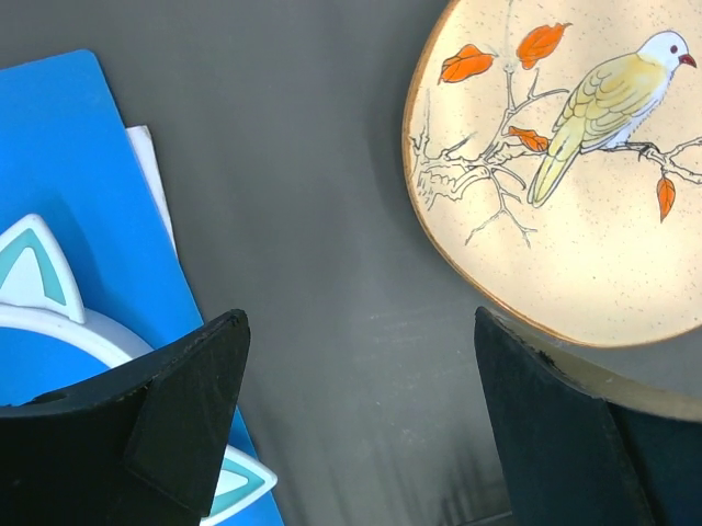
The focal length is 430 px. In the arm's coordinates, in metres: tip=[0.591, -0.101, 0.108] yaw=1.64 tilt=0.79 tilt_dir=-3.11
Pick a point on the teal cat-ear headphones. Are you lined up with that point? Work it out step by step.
Teal cat-ear headphones: pixel (38, 270)
Going straight down, the gripper lands at: (355, 287)
Gap right in the picture ≈ -0.140 m
Gap up in the picture ≈ 0.014 m
Picture right, in the arm's axes = (cos(yaw), sin(yaw)) = (cos(1.64), sin(1.64)) = (-0.069, 0.998)
Picture up, in the arm's axes = (-sin(yaw), cos(yaw)) = (-0.998, -0.069)
Move = gap right × picture right + gap up × picture up = -0.140 × (-0.069, 0.998) + 0.014 × (-0.998, -0.069) = (-0.004, -0.141) m
Goal = tip + move = (0.591, -0.101) + (-0.004, -0.141) = (0.587, -0.242) m
Length of the move = √((-0.004)² + (-0.141)²) = 0.141 m
Lined up (within 0.02 m)? 0.141 ≥ 0.02, so no
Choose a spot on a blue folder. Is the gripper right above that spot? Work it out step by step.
Blue folder: pixel (77, 164)
Going straight down, the gripper lands at: (355, 287)
Gap right in the picture ≈ -0.136 m
Gap up in the picture ≈ 0.063 m
Picture right, in the arm's axes = (cos(yaw), sin(yaw)) = (cos(1.64), sin(1.64)) = (-0.069, 0.998)
Picture up, in the arm's axes = (-sin(yaw), cos(yaw)) = (-0.998, -0.069)
Move = gap right × picture right + gap up × picture up = -0.136 × (-0.069, 0.998) + 0.063 × (-0.998, -0.069) = (-0.053, -0.140) m
Goal = tip + move = (0.591, -0.101) + (-0.053, -0.140) = (0.538, -0.241) m
Length of the move = √((-0.053)² + (-0.140)²) = 0.150 m
Lined up (within 0.02 m)? 0.150 ≥ 0.02, so no
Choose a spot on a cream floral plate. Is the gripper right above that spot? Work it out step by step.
Cream floral plate: pixel (592, 197)
Going straight down, the gripper lands at: (355, 287)
Gap right in the picture ≈ 0.120 m
Gap up in the picture ≈ 0.047 m
Picture right, in the arm's axes = (cos(yaw), sin(yaw)) = (cos(1.64), sin(1.64)) = (-0.069, 0.998)
Picture up, in the arm's axes = (-sin(yaw), cos(yaw)) = (-0.998, -0.069)
Move = gap right × picture right + gap up × picture up = 0.120 × (-0.069, 0.998) + 0.047 × (-0.998, -0.069) = (-0.055, 0.117) m
Goal = tip + move = (0.591, -0.101) + (-0.055, 0.117) = (0.536, 0.016) m
Length of the move = √((-0.055)² + 0.117²) = 0.129 m
Lined up (within 0.02 m)? 0.129 ≥ 0.02, so no
